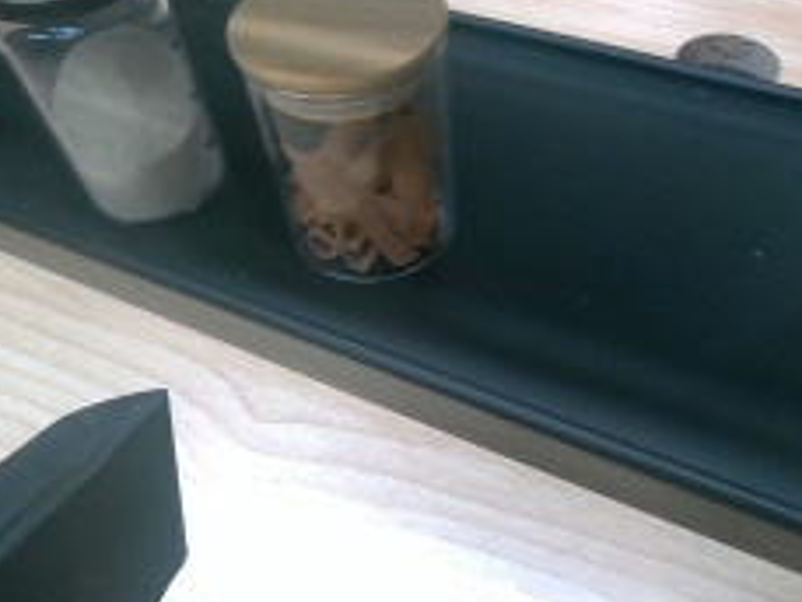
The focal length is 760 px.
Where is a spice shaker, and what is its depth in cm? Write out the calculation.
Location: (82, 26)
Edge pixels: (33, 97), (175, 30)
Size in the image = sqrt((175 - 33)^2 + (97 - 30)^2) = 157 px
Actual size ≈ 5.3 cm
Depth = focal length * actual size / size in the image = 760 * 5.3 / 157 = 25.7 cm
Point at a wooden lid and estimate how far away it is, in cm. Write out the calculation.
Location: (334, 29)
Edge pixels: (229, 28), (443, 28)
Size in the image = 443 - 229 = 214 px
Actual size ≈ 6.4 cm
Depth = focal length * actual size / size in the image = 760 * 6.4 / 214 = 22.7 cm
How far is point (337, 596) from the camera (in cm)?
22.6
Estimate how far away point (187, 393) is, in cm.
26.9
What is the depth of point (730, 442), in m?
0.235
